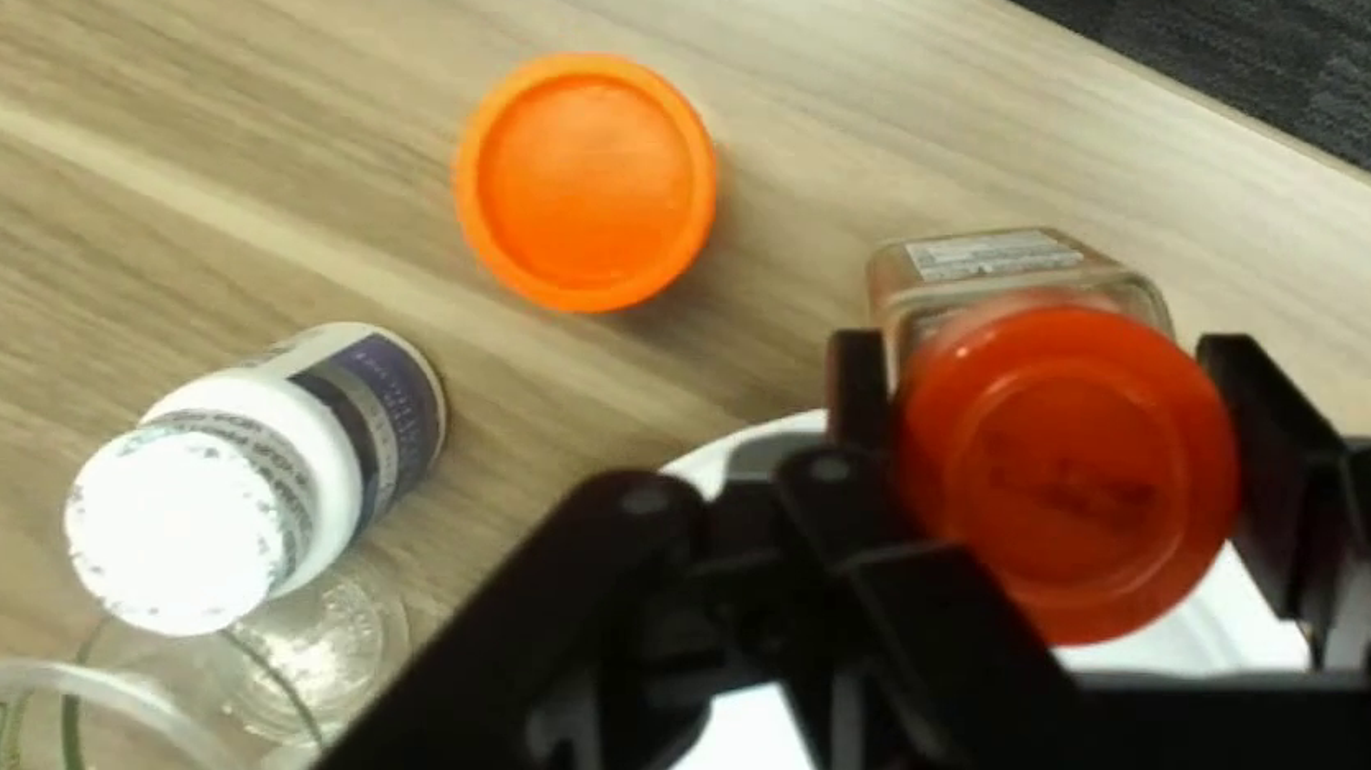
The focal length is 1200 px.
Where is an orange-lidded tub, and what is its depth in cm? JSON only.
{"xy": [588, 181], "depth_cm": 24.0}
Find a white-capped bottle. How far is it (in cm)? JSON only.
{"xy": [263, 480], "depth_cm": 21.8}
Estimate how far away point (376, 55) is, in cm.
28.8
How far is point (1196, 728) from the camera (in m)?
0.091
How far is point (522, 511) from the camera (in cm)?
30.3
